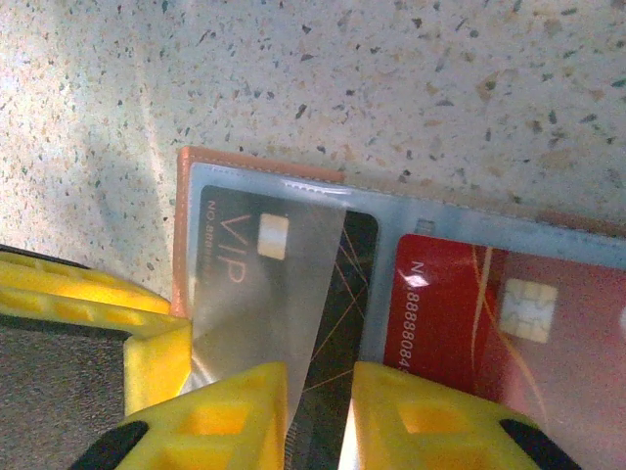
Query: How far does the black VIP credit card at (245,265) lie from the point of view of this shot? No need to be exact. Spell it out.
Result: eleven centimetres
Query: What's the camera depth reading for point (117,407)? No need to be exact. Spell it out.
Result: nine centimetres
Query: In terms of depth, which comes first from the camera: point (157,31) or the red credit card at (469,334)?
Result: the red credit card at (469,334)
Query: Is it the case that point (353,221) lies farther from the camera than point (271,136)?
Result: nope
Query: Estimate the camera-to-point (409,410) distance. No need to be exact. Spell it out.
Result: seven centimetres
